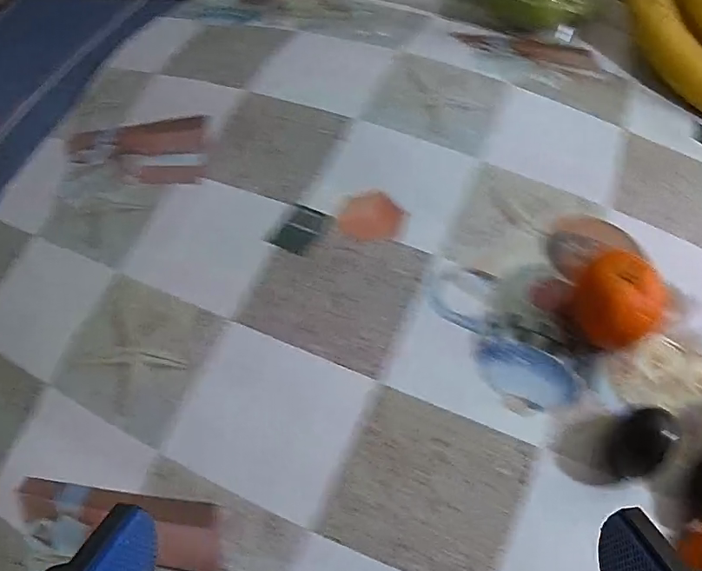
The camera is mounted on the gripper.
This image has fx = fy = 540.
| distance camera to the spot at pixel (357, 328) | 21.2 cm |
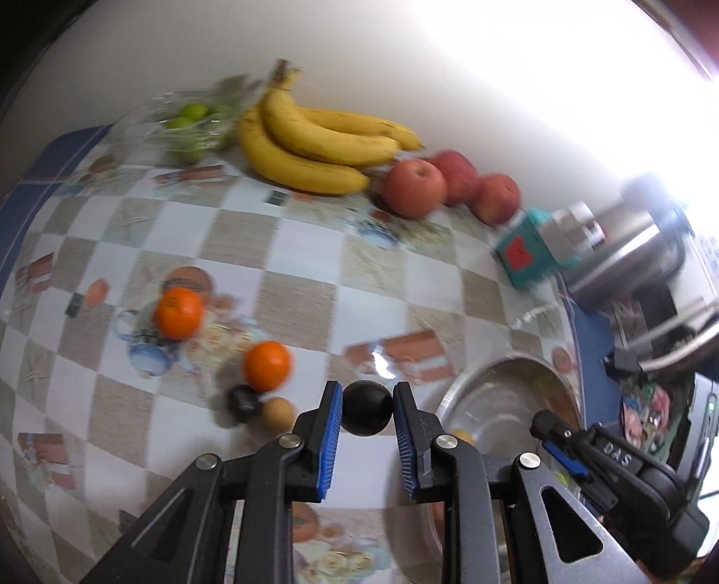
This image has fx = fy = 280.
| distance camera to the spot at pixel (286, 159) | 25.0 cm |
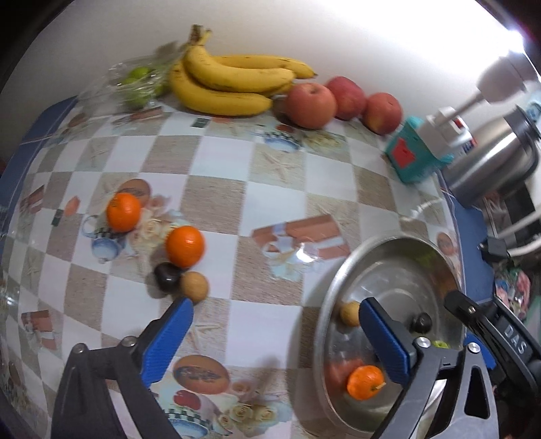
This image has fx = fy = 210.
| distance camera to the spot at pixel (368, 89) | 29.6 cm |
